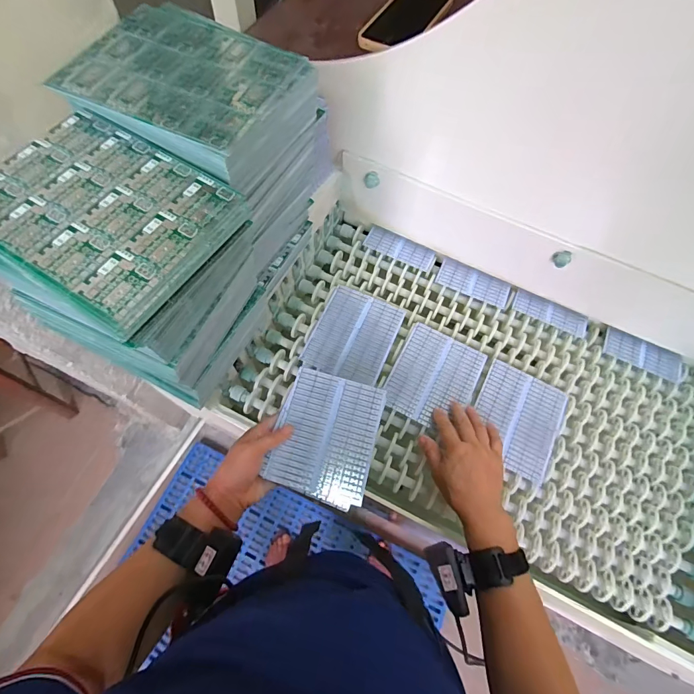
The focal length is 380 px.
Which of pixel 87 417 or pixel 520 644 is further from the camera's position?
pixel 87 417

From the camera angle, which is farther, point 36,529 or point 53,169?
point 36,529

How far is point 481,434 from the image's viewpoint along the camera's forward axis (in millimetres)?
503

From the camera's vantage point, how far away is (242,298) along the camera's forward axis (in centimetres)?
42.2

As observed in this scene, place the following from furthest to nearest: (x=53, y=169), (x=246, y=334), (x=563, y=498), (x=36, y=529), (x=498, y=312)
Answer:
1. (x=36, y=529)
2. (x=498, y=312)
3. (x=563, y=498)
4. (x=246, y=334)
5. (x=53, y=169)

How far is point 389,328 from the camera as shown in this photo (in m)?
0.601

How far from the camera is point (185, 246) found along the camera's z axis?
29.0cm

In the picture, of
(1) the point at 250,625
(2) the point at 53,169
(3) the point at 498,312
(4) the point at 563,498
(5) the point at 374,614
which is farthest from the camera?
(3) the point at 498,312

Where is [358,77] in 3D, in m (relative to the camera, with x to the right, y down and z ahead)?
(0.014, -0.337, 0.480)

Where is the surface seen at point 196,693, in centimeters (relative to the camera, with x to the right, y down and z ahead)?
(-8.5, 19.4, 21.5)

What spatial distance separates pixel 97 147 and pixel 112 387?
74.0cm

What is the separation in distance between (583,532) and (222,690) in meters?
0.494

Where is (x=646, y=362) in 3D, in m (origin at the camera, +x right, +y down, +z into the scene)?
(0.472, 0.025, 0.605)

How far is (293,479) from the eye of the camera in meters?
0.455

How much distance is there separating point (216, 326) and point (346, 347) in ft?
0.775

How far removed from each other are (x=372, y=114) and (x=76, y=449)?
1419 mm

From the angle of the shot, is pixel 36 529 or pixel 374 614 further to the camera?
pixel 36 529

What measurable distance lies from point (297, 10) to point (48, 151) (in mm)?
435

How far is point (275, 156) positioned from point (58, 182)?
180 mm

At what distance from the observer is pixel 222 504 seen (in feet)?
1.406

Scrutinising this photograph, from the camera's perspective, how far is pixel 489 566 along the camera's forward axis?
409mm

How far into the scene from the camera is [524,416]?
56.0cm

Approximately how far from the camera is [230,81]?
1.113 feet
